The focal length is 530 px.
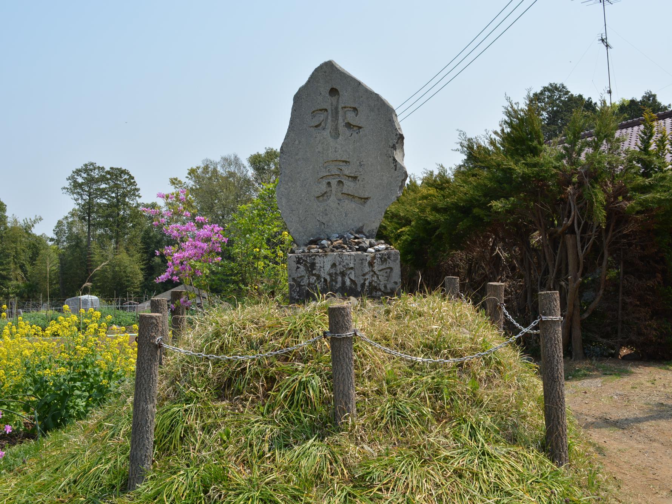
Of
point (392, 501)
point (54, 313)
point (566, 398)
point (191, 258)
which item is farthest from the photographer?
point (54, 313)

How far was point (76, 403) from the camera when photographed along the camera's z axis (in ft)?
16.9

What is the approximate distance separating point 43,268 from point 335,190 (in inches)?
1376

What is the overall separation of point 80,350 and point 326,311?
3118 mm

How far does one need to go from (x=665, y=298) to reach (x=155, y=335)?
24.2ft

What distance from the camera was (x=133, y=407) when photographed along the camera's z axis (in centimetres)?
352

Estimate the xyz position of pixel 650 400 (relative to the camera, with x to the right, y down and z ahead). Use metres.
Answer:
(3.50, 1.65, 5.88)

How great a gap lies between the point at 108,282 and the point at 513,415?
35681mm

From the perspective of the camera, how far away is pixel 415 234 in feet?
32.7

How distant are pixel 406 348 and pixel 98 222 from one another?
1667 inches

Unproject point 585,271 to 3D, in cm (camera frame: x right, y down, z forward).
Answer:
(385, 30, 816)

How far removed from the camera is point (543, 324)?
13.0 feet

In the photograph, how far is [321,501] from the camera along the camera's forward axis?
3.16 m

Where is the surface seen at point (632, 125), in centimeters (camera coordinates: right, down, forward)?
(910, -390, 1622)

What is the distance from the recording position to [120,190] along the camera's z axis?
1684 inches

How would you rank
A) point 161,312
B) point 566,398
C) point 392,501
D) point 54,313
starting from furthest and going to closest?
point 54,313, point 566,398, point 161,312, point 392,501

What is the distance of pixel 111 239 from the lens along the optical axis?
42619 mm

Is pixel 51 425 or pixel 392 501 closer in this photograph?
pixel 392 501

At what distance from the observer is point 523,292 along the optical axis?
9.03 meters

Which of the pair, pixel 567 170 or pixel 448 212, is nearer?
pixel 567 170

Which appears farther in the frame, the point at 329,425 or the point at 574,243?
the point at 574,243

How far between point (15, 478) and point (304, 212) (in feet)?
12.1

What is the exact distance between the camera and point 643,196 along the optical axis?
6.92 m
